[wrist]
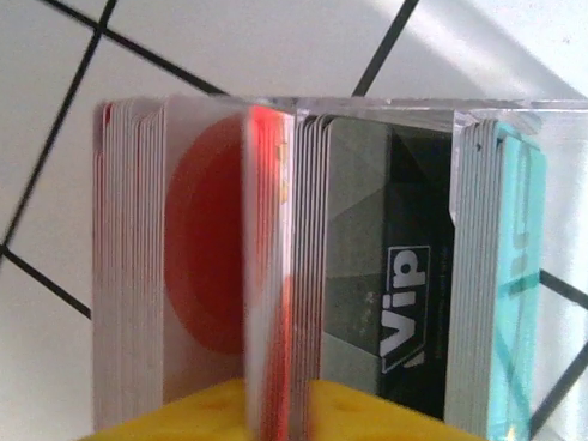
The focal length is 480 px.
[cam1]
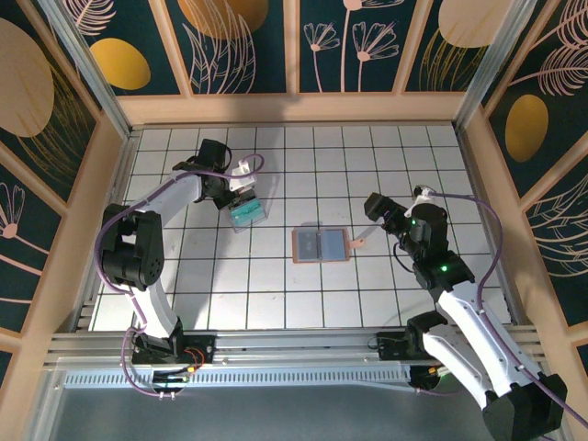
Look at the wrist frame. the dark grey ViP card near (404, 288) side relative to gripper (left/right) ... right
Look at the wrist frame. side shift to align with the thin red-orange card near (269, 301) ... left: 0.003m
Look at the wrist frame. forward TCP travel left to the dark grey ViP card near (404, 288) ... 0.026m
